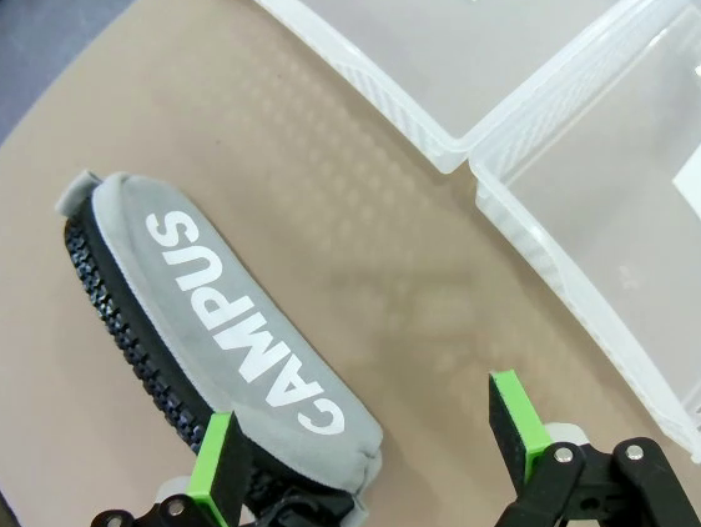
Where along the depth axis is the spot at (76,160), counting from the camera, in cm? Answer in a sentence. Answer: The spot at (76,160) appears at a camera distance of 29.0cm.
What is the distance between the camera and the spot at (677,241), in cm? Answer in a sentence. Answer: Measured from the camera, the spot at (677,241) is 22.9cm away.
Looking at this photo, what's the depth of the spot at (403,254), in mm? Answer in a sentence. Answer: Seen from the camera, the spot at (403,254) lies at a depth of 253mm.
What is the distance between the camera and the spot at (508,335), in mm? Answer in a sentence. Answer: In this image, the depth of the spot at (508,335) is roughly 240mm.
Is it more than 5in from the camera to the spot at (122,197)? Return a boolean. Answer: true
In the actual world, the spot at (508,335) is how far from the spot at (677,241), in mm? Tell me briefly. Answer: Straight-line distance, the spot at (508,335) to the spot at (677,241): 127mm.
